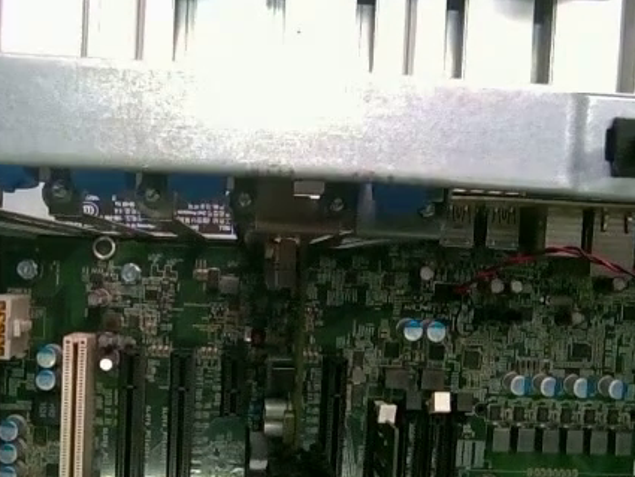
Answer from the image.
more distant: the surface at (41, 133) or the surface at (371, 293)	surface at (371, 293)
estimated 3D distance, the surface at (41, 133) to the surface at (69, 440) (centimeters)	16.8
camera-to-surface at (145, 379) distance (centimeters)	23.0
